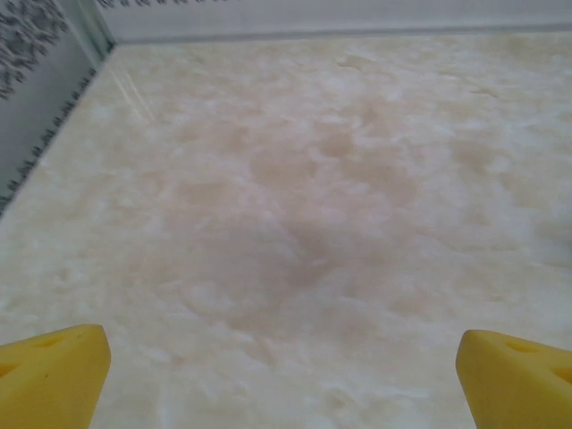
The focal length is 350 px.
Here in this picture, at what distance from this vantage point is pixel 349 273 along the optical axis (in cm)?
29.2

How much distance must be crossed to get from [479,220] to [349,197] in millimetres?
114

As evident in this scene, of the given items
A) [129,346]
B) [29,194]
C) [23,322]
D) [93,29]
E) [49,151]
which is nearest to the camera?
[129,346]

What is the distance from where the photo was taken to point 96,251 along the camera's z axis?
0.335 metres

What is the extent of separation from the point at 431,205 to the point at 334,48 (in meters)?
0.267

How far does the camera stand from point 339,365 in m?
0.254

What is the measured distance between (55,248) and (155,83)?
0.253m

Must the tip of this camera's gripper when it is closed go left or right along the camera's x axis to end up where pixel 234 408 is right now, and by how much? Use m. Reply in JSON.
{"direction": "left", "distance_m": 0.033}

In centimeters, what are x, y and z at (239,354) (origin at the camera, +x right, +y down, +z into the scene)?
(-3.1, 10.4, 26.7)

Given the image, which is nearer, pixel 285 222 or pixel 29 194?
pixel 285 222

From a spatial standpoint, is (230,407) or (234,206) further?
(234,206)

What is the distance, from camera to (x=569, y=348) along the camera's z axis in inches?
9.47

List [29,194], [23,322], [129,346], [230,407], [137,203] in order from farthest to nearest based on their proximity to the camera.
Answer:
[29,194], [137,203], [23,322], [129,346], [230,407]

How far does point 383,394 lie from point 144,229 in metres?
0.253

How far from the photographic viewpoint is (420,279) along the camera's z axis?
281 millimetres

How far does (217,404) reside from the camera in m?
0.250

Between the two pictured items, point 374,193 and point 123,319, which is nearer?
point 123,319

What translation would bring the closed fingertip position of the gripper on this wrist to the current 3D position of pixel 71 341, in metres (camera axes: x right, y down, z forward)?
(-0.049, -0.006, -0.014)

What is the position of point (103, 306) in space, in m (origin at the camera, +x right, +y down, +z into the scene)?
(-0.154, 0.077, 0.303)

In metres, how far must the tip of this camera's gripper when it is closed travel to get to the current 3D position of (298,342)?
0.183

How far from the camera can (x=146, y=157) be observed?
39.6 centimetres

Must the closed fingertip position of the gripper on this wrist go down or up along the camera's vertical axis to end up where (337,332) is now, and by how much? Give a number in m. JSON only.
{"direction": "down", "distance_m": 0.053}

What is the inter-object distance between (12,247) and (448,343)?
16.07 inches

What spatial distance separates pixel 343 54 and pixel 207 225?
0.292 metres

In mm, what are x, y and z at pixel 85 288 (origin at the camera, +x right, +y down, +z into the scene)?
(-176, 64, 315)

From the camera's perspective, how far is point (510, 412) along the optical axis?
0.244ft

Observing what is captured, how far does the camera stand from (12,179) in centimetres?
44.6
